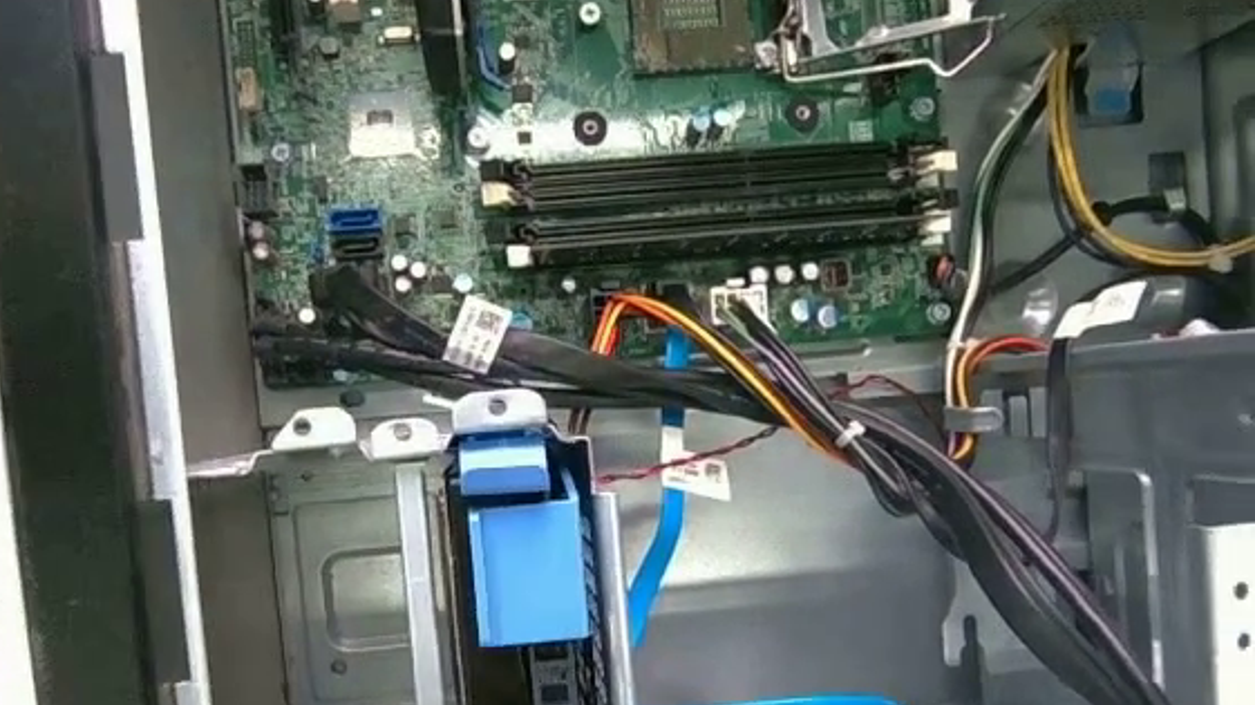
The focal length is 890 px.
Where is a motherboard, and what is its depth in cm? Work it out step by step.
Position in the image: (511, 101)
Endpoints: (233, 120), (938, 120)
Size in pixels = 938 - 233 = 705 px
True size ≈ 24.3 cm
Distance from the camera = focal length × true size / size in pixels = 890 × 24.3 / 705 = 30.7 cm
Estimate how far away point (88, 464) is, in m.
0.145
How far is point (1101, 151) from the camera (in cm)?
32.4
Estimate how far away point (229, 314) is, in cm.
26.8
